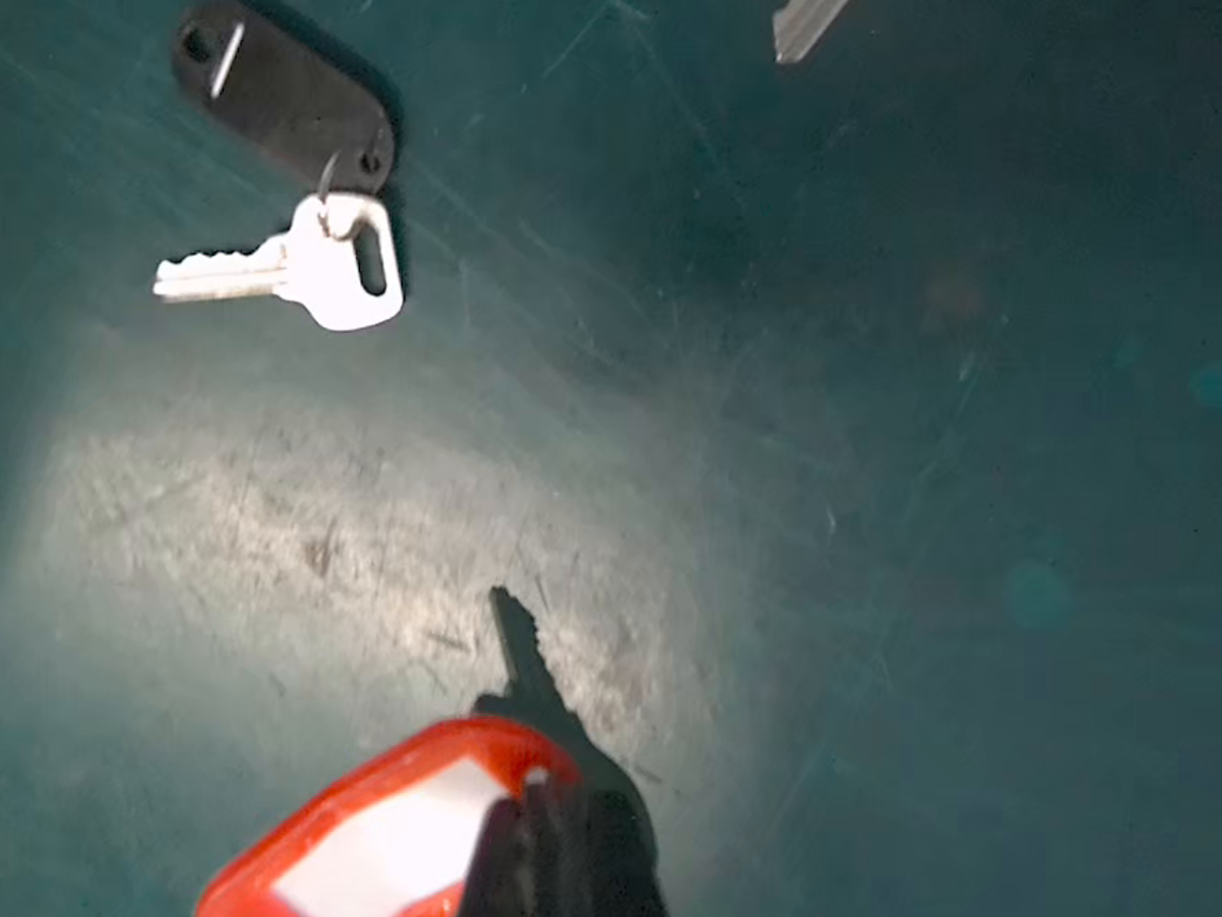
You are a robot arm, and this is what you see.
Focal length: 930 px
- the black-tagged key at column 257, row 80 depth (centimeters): 18
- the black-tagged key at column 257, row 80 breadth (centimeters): 2
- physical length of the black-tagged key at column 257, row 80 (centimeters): 5
